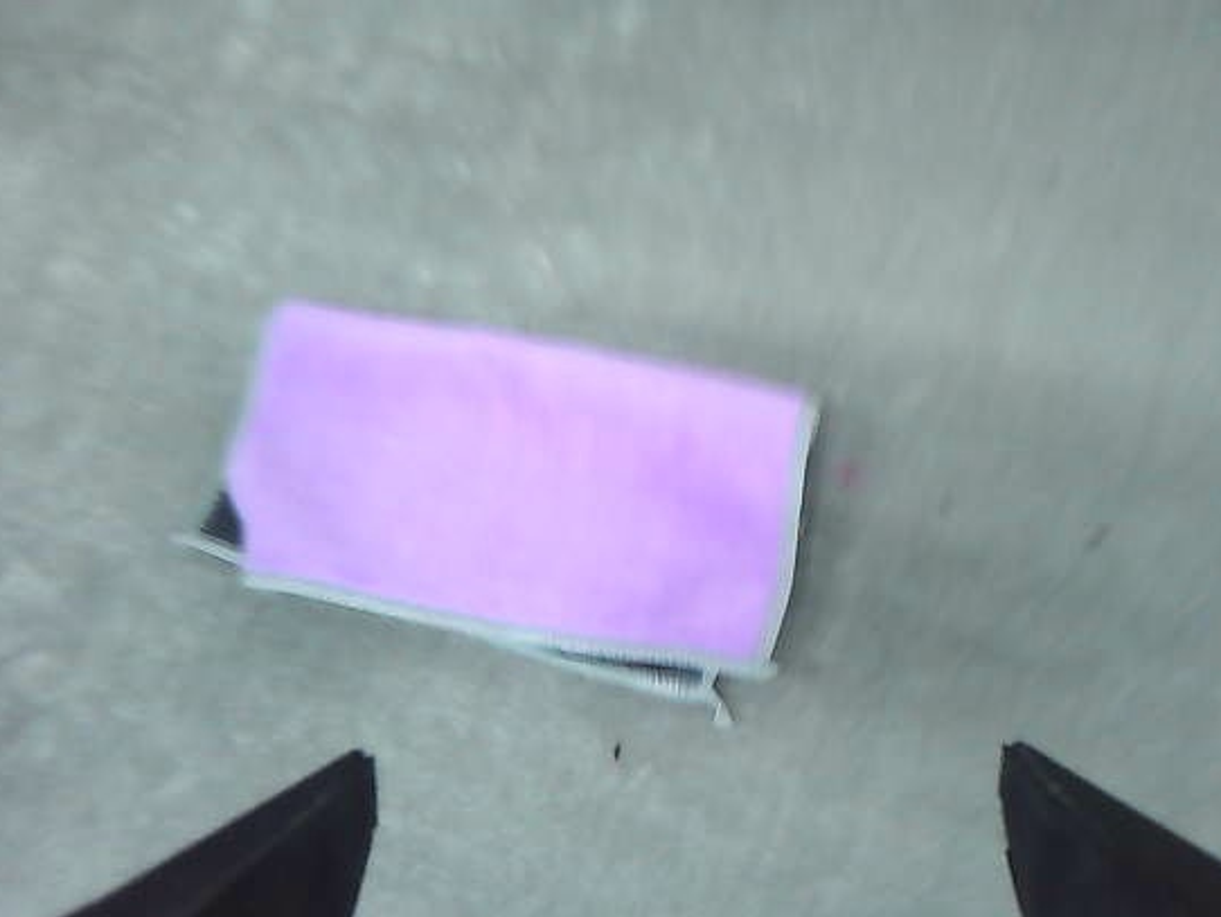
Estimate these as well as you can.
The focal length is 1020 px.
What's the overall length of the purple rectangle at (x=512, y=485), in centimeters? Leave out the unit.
22.7

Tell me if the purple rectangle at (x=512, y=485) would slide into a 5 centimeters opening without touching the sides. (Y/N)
N.

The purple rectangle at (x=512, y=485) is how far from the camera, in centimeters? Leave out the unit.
39.4

